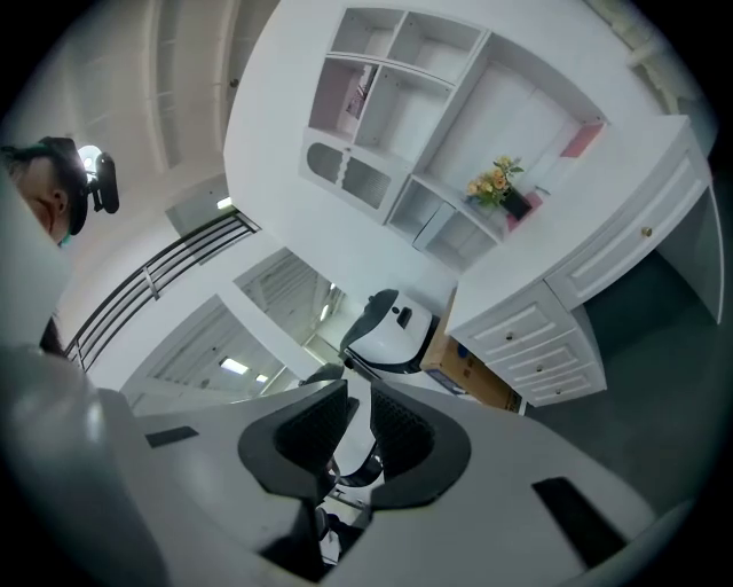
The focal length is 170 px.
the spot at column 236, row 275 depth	69.0 inches
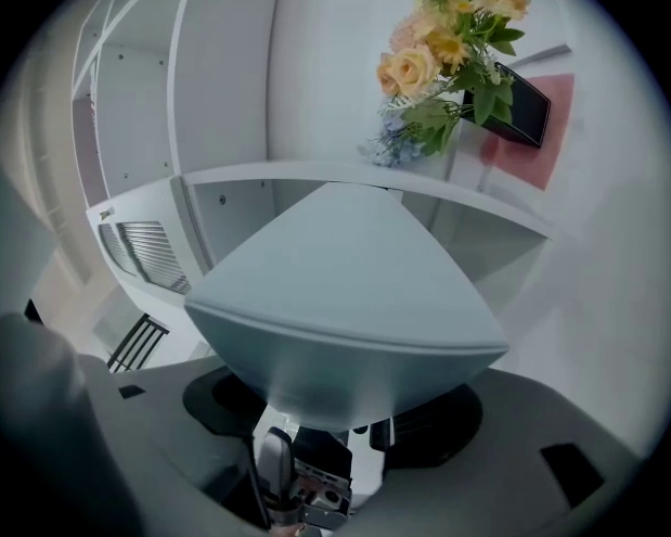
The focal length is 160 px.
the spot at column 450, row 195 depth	5.3 inches
